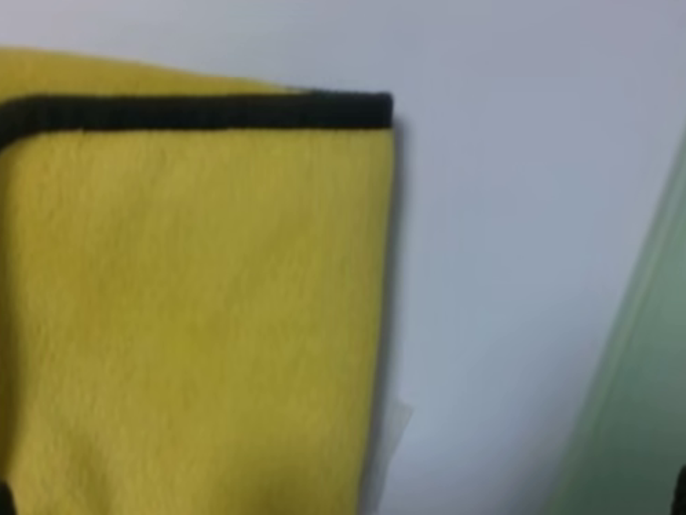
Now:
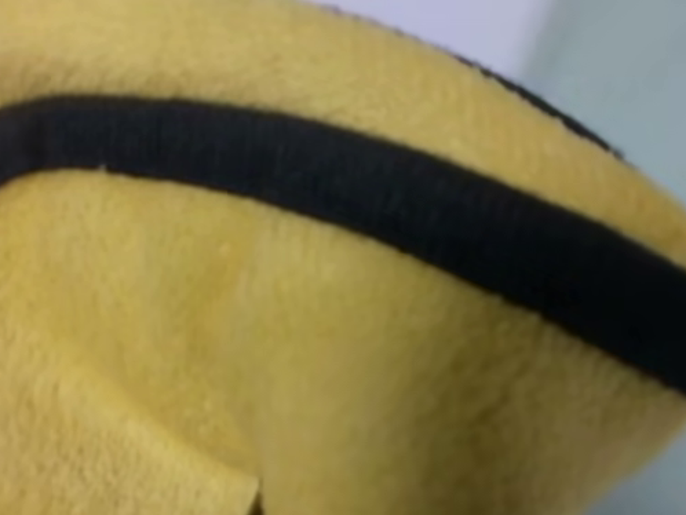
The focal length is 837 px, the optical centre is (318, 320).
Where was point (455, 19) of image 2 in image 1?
out of view
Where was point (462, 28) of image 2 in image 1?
out of view
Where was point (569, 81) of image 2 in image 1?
out of view
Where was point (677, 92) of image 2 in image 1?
out of view
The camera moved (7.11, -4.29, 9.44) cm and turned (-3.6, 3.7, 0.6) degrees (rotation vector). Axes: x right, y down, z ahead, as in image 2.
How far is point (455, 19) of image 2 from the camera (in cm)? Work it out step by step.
Same point in image 1: out of view, so can't triangulate
Estimated depth ≈ 16.9 cm
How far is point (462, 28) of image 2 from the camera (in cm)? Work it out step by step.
Same point in image 1: out of view, so can't triangulate
Estimated depth ≈ 16.9 cm
